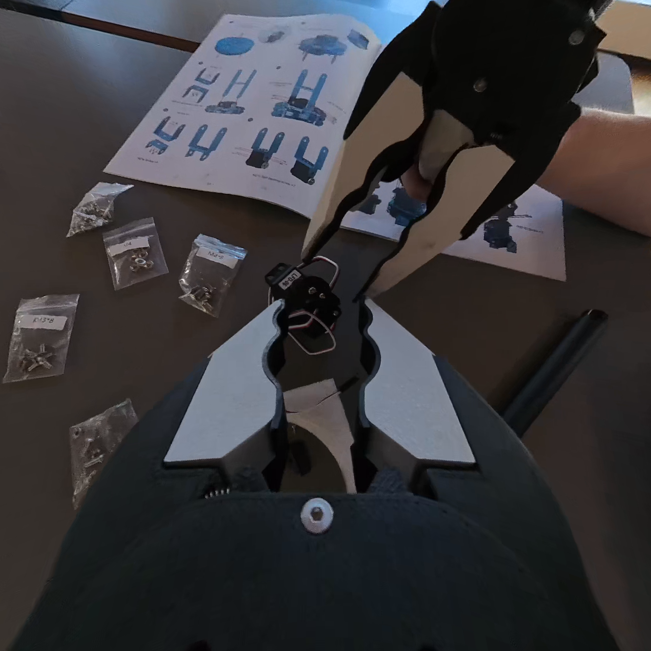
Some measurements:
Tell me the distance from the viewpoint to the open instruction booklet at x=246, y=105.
About 27.7 centimeters.
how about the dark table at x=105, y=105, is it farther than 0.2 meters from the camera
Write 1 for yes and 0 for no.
1
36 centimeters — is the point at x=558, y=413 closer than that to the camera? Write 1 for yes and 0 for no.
1
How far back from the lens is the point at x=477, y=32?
About 12.4 centimeters.
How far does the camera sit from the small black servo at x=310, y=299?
About 15.8 centimeters.
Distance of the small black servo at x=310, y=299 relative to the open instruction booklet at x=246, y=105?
About 24.9 centimeters.
